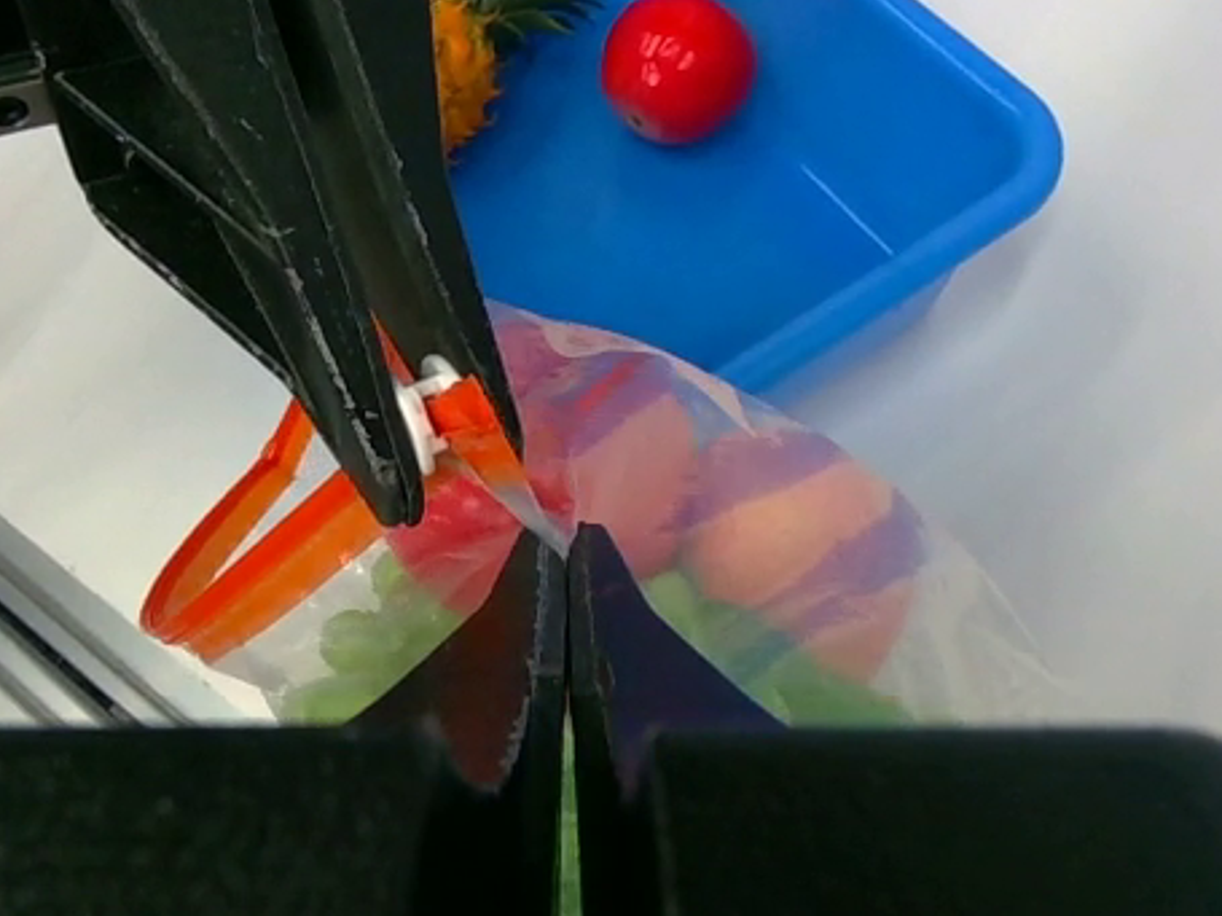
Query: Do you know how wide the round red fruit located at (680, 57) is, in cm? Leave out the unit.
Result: 8
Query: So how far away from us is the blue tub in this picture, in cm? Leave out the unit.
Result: 51
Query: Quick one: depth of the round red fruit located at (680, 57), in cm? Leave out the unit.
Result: 54
